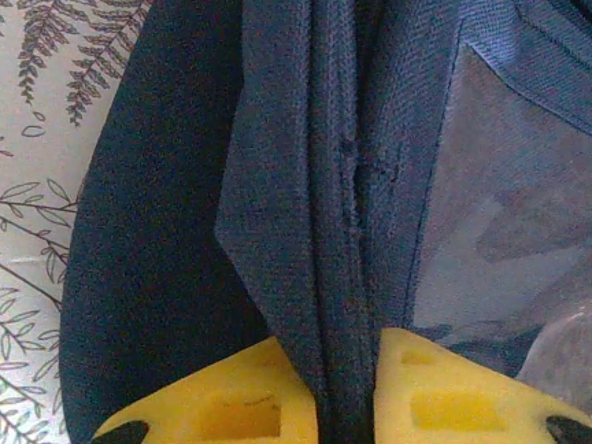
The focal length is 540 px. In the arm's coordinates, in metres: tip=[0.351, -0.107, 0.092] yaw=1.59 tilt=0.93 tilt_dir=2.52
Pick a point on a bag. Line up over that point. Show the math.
Bag: pixel (420, 77)
Where the gripper would land: (240, 345)
Gap right in the image ≈ 0.011 m
Gap up in the image ≈ 0.053 m
Image right, in the arm's axes = (cos(yaw), sin(yaw)) = (cos(1.59), sin(1.59)) = (-0.019, 1.000)
Image up, in the arm's axes = (-sin(yaw), cos(yaw)) = (-1.000, -0.019)
Move = gap right * image right + gap up * image up = 0.011 * (-0.019, 1.000) + 0.053 * (-1.000, -0.019) = (-0.053, 0.010) m
Target = tip + move = (0.351, -0.107) + (-0.053, 0.010) = (0.298, -0.097) m
Distance to move = sqrt((-0.053)^2 + 0.010^2) = 0.054 m
Lined up before the move (within 0.02 m)? 0.054 >= 0.02, so no
